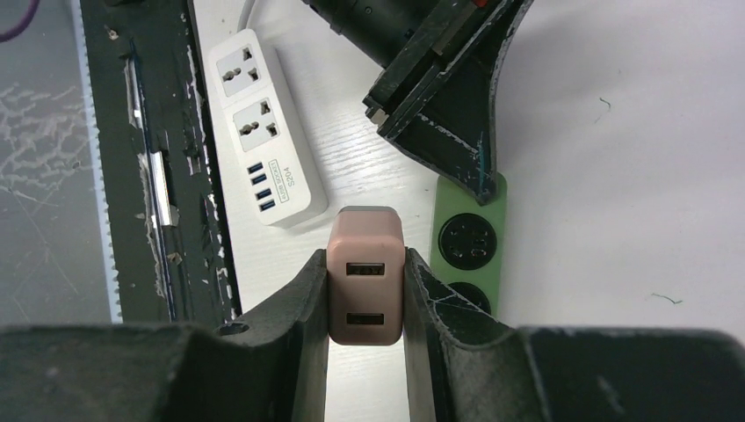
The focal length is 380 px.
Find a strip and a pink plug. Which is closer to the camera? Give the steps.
Strip: pixel (502, 221), depth ~ 24.7 cm
Pink plug: pixel (365, 303), depth ~ 12.5 cm
Comparison: 12.5 < 24.7
Answer: pink plug
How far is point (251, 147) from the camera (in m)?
0.292
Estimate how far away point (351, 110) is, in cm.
30.7
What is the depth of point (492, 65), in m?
0.187
